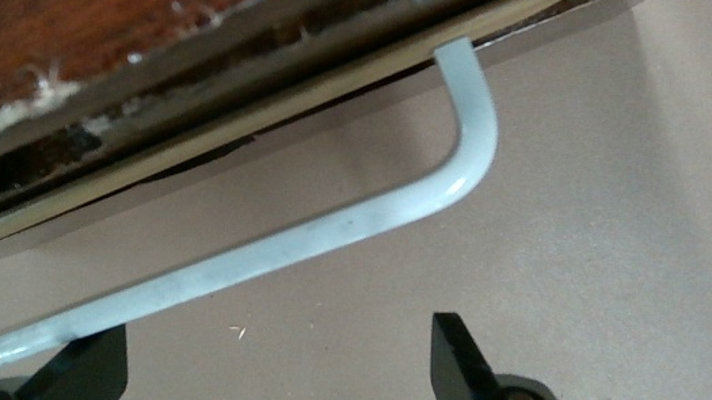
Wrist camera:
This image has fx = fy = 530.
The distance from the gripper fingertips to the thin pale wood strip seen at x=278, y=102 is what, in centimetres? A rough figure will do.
9 cm

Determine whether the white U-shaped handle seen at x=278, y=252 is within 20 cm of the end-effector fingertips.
yes

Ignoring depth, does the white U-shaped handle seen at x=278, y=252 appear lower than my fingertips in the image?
no

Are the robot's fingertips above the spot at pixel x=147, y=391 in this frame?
yes

